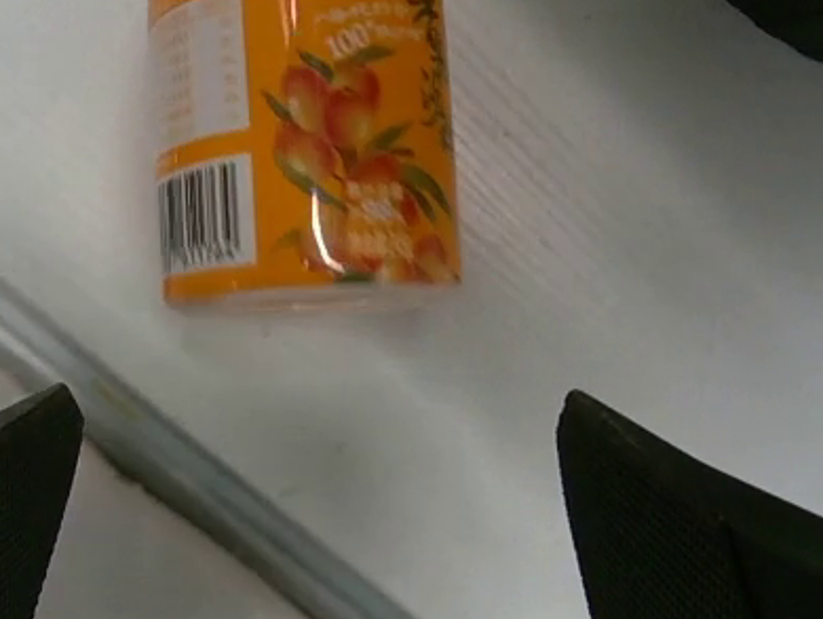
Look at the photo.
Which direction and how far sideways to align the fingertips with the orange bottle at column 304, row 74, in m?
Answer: left by 0.002 meters
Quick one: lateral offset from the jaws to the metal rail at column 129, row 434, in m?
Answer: left by 0.055 meters
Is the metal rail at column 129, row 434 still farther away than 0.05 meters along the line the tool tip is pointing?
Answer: no
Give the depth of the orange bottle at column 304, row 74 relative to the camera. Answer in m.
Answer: 0.146 meters
